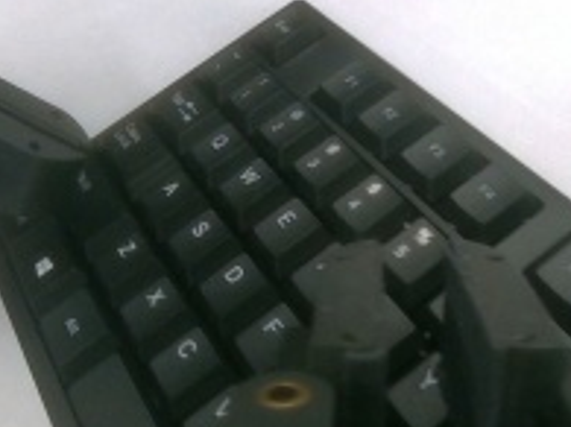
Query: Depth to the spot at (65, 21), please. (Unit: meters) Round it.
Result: Approximately 0.29 m.
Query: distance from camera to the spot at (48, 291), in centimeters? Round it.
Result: Approximately 18 cm.
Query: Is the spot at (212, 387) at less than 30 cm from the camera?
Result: Yes.
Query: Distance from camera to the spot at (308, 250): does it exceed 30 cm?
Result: No.
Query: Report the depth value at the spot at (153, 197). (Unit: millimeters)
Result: Approximately 182 mm.
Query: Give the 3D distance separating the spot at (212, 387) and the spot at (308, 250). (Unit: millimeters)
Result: Approximately 39 mm.
